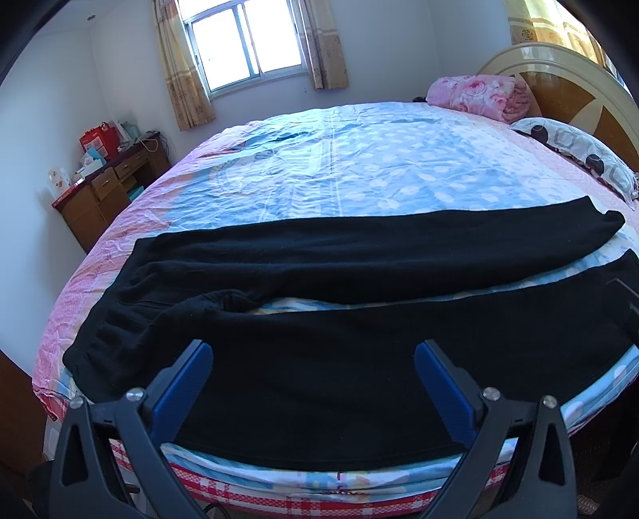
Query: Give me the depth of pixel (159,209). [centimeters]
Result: 48.5 cm.
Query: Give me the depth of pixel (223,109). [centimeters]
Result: 184.4 cm.
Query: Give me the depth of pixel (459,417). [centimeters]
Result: 6.2 cm.
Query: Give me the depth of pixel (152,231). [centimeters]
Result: 42.1 cm.
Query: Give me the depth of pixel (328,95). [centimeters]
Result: 179.6 cm.
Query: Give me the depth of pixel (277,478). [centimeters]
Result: 12.9 cm.
